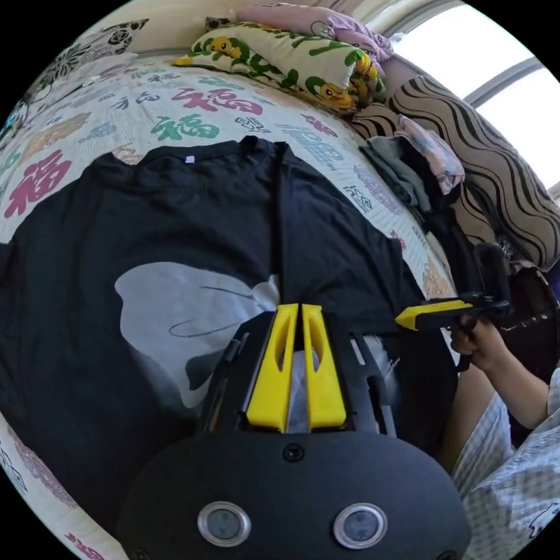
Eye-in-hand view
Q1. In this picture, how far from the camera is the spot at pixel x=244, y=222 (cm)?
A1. ~17.1 centimeters

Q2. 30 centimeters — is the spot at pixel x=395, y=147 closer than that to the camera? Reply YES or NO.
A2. NO

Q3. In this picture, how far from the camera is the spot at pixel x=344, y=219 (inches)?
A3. ~9.3 inches

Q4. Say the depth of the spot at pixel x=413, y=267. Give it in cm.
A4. ~29.6 centimeters

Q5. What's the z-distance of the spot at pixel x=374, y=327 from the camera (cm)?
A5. ~18.2 centimeters

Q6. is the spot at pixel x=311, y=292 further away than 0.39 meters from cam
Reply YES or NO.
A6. NO

